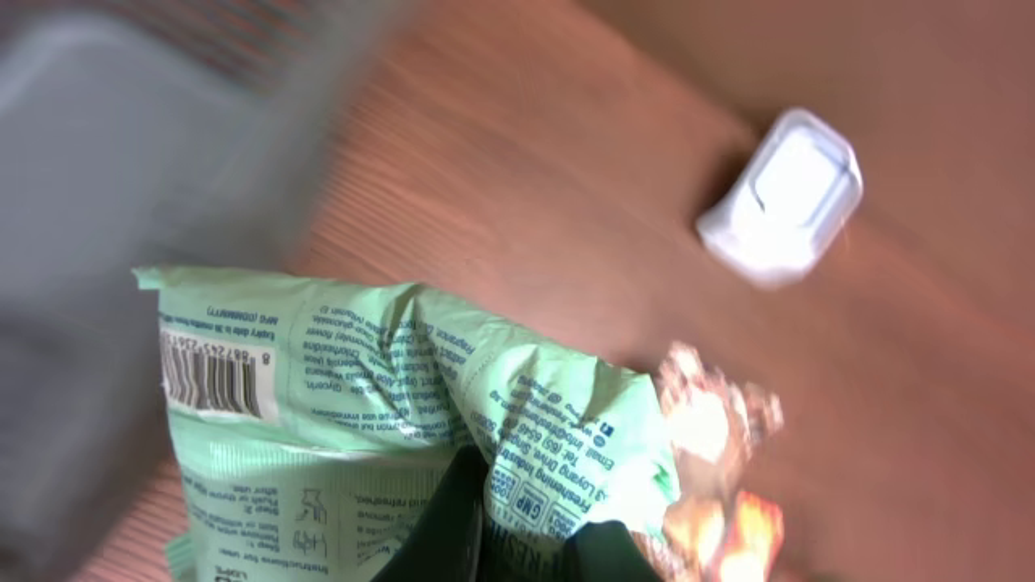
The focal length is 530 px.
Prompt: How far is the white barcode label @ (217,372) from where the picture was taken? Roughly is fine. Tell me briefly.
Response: Measured from the camera, the white barcode label @ (217,372) is 10 cm away.

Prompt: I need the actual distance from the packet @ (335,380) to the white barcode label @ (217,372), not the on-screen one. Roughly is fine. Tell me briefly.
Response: The packet @ (335,380) and the white barcode label @ (217,372) sit about 3 cm from each other.

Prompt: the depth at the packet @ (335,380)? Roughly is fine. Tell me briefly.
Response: In this image, the depth of the packet @ (335,380) is roughly 10 cm.

